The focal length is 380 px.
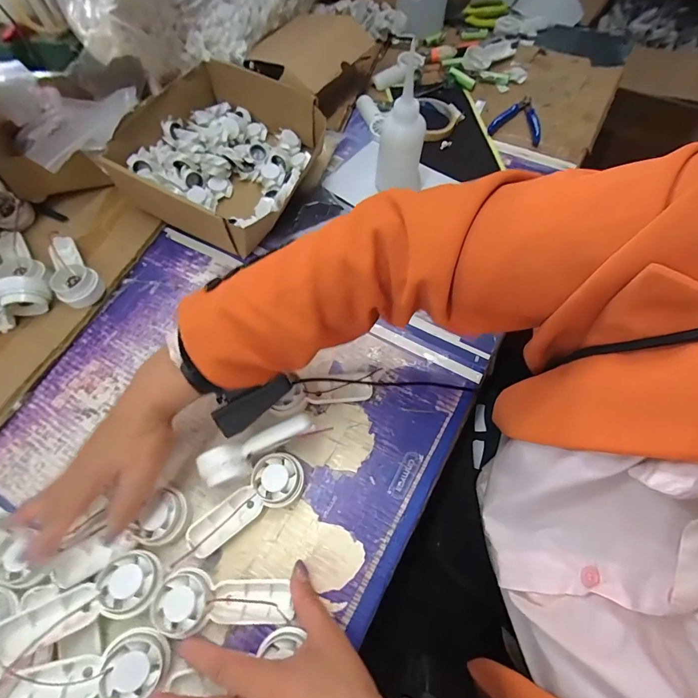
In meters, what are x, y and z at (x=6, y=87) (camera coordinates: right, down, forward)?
(-0.465, -0.354, 0.526)

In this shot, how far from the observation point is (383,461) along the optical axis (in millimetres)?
369

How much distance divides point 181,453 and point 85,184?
0.388 m

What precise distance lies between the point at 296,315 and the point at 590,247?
0.183 m

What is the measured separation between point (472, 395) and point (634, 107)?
113.9 centimetres

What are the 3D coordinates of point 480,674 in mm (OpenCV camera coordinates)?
(111, 276, 318)

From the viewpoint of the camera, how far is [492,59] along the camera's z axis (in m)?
0.673

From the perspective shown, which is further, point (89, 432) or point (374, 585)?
point (89, 432)

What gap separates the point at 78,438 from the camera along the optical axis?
1.296 feet

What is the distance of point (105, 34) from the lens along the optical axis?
0.602 m

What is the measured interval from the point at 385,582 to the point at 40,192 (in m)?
0.619

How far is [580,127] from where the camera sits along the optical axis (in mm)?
597

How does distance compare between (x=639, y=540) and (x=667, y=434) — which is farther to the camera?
(x=639, y=540)

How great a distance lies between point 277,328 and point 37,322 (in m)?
0.354

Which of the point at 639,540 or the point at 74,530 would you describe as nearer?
the point at 639,540

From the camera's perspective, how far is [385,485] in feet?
1.180

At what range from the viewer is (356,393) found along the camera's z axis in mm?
388

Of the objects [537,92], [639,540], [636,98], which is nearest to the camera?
[639,540]

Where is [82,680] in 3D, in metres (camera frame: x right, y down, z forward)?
(-0.196, 0.244, 0.283)

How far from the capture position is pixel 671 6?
1402 millimetres

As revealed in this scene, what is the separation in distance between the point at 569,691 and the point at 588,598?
0.162ft

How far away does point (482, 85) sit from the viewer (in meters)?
0.653

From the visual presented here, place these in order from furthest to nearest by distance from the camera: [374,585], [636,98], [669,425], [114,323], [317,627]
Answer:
[636,98], [114,323], [374,585], [317,627], [669,425]
